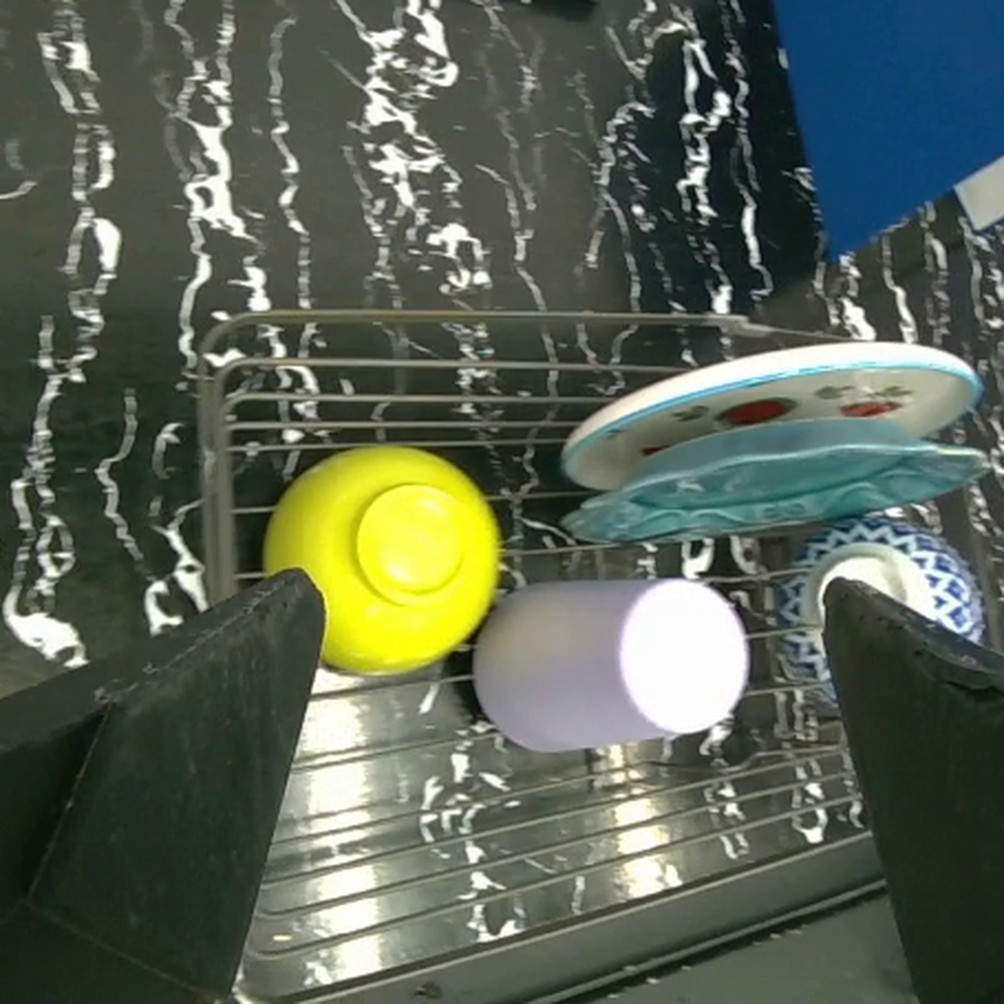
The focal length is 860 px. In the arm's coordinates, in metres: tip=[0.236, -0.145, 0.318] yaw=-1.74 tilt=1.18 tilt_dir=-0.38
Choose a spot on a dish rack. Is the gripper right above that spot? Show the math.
Dish rack: at (449, 861)
Going straight down, the gripper lands at: (291, 666)
Error right in the picture ~ 0.085 m
Error up in the picture ~ -0.093 m
Picture right, in the arm's axes = (cos(yaw), sin(yaw)) = (cos(-1.74), sin(-1.74)) = (-0.168, -0.986)
Picture up, in the arm's axes = (-sin(yaw), cos(yaw)) = (0.986, -0.168)
Move = error right * picture right + error up * picture up = 0.085 * (-0.168, -0.986) + (-0.093) * (0.986, -0.168) = (-0.106, -0.068) m
Target = tip + move = (0.236, -0.145) + (-0.106, -0.068) = (0.130, -0.213) m
Length of the move = sqrt((-0.106)**2 + (-0.068)**2) = 0.126 m
Lined up (within 0.02 m)? 0.126 >= 0.02, so no
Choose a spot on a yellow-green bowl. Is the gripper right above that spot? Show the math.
Yellow-green bowl: at (391, 530)
Going straight down, the gripper lands at: (291, 666)
Error right in the picture ~ 0.023 m
Error up in the picture ~ 0.055 m
Picture right, in the arm's axes = (cos(yaw), sin(yaw)) = (cos(-1.74), sin(-1.74)) = (-0.168, -0.986)
Picture up, in the arm's axes = (-sin(yaw), cos(yaw)) = (0.986, -0.168)
Move = error right * picture right + error up * picture up = 0.023 * (-0.168, -0.986) + 0.055 * (0.986, -0.168) = (0.050, -0.032) m
Target = tip + move = (0.236, -0.145) + (0.050, -0.032) = (0.286, -0.177) m
Length of the move = sqrt(0.050**2 + (-0.032)**2) = 0.059 m
Lined up (within 0.02 m)? 0.059 >= 0.02, so no
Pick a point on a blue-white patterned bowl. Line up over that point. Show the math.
Blue-white patterned bowl: at (910, 563)
Going straight down, the gripper lands at: (291, 666)
Error right in the picture ~ 0.293 m
Error up in the picture ~ 0.059 m
Picture right, in the arm's axes = (cos(yaw), sin(yaw)) = (cos(-1.74), sin(-1.74)) = (-0.168, -0.986)
Picture up, in the arm's axes = (-sin(yaw), cos(yaw)) = (0.986, -0.168)
Move = error right * picture right + error up * picture up = 0.293 * (-0.168, -0.986) + 0.059 * (0.986, -0.168) = (0.009, -0.299) m
Target = tip + move = (0.236, -0.145) + (0.009, -0.299) = (0.245, -0.444) m
Length of the move = sqrt(0.009**2 + (-0.299)**2) = 0.299 m
Already lined up (within 0.02 m)? 0.299 >= 0.02, so no
